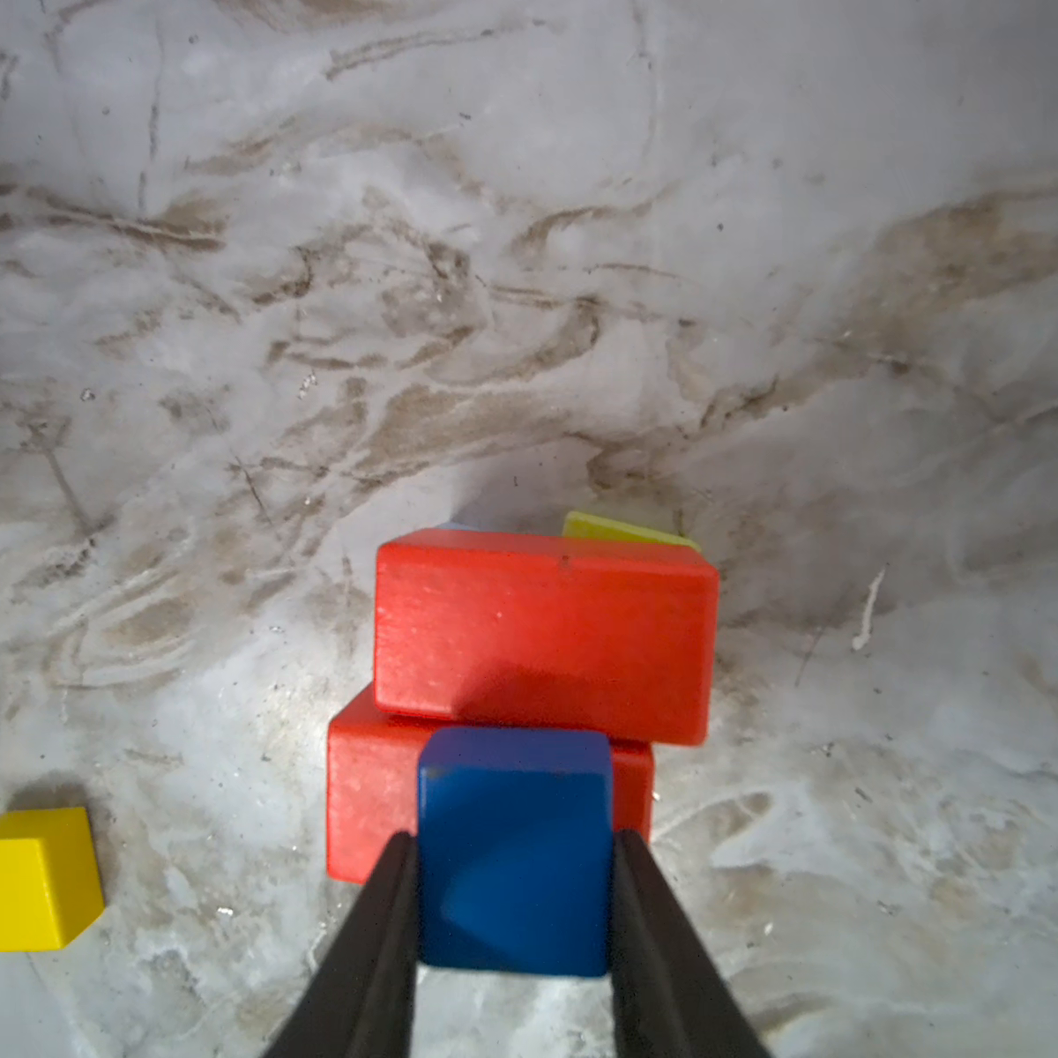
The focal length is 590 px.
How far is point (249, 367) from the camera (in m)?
0.154
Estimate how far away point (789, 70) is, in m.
0.130
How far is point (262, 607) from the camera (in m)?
0.160
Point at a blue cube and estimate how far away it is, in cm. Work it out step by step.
Pixel: (516, 852)
Opposite edges: (418, 849), (611, 855)
Size in pixels = sqrt((611 - 418)^2 + (855 - 849)^2) = 193 px
Actual size ≈ 2.8 cm
Depth = focal length * actual size / size in pixels = 590 * 2.8 / 193 = 8.6 cm
